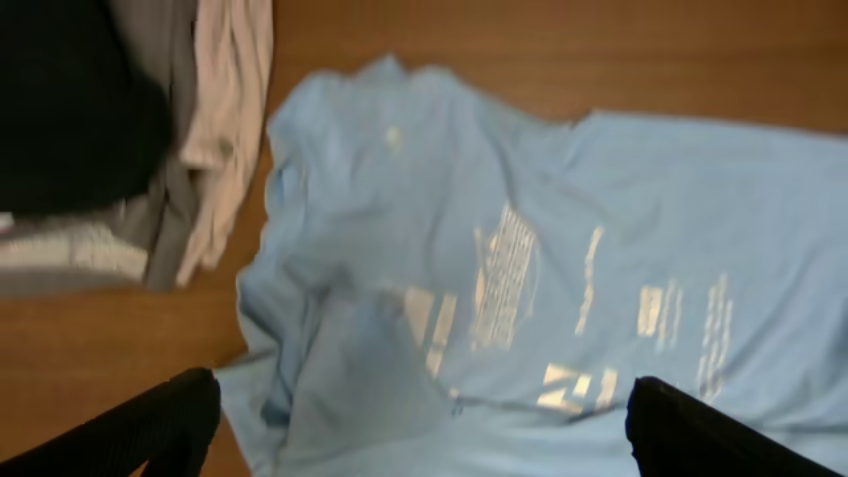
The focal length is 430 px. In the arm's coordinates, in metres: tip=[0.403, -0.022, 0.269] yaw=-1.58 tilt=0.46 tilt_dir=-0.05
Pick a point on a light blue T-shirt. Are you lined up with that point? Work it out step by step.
Light blue T-shirt: pixel (517, 260)
Spot straight below the gripper: (416, 280)
Offset right in the picture ~ 0.088 m
Offset up in the picture ~ 0.019 m
Picture right, in the arm's axes = (cos(yaw), sin(yaw)) = (cos(-1.58), sin(-1.58)) = (-0.009, -1.000)
Picture up, in the arm's axes = (-sin(yaw), cos(yaw)) = (1.000, -0.009)
Move = offset right * picture right + offset up * picture up = 0.088 * (-0.009, -1.000) + 0.019 * (1.000, -0.009) = (0.018, -0.088) m
New position = tip + move = (0.403, -0.022) + (0.018, -0.088) = (0.421, -0.110) m
Length of the move = sqrt(0.018**2 + (-0.088)**2) = 0.090 m
Lined up (within 0.02 m)? 0.090 >= 0.02, so no
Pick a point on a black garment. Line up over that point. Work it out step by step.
Black garment: pixel (84, 110)
Spot straight below the gripper: (416, 280)
Offset right in the picture ~ -0.203 m
Offset up in the picture ~ 0.110 m
Picture right, in the arm's axes = (cos(yaw), sin(yaw)) = (cos(-1.58), sin(-1.58)) = (-0.009, -1.000)
Picture up, in the arm's axes = (-sin(yaw), cos(yaw)) = (1.000, -0.009)
Move = offset right * picture right + offset up * picture up = -0.203 * (-0.009, -1.000) + 0.110 * (1.000, -0.009) = (0.112, 0.202) m
New position = tip + move = (0.403, -0.022) + (0.112, 0.202) = (0.515, 0.180) m
Length of the move = sqrt(0.112**2 + 0.202**2) = 0.231 m
Lined up already (within 0.02 m)? 0.231 >= 0.02, so no
